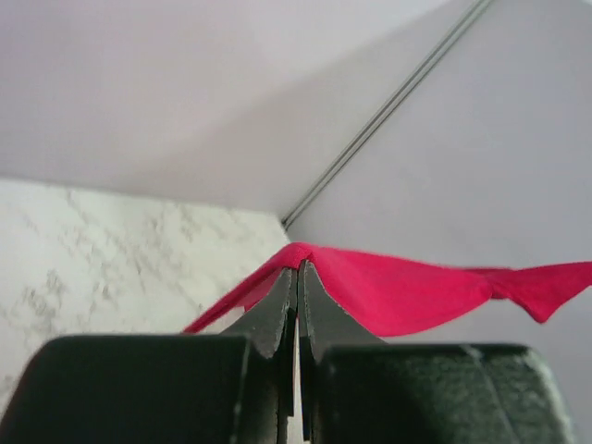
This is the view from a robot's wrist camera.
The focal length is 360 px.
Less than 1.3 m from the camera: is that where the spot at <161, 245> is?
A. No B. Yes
B.

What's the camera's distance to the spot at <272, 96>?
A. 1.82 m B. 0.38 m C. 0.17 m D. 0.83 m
D.

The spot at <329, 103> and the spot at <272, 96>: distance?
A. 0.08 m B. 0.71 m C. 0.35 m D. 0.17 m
D.

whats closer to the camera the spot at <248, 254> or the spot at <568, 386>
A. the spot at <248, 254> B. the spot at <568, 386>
B.

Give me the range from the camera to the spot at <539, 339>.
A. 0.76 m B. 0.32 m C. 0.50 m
A.

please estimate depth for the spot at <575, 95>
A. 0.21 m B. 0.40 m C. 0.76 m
C.

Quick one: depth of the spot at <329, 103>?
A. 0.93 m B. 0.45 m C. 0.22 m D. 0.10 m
A.

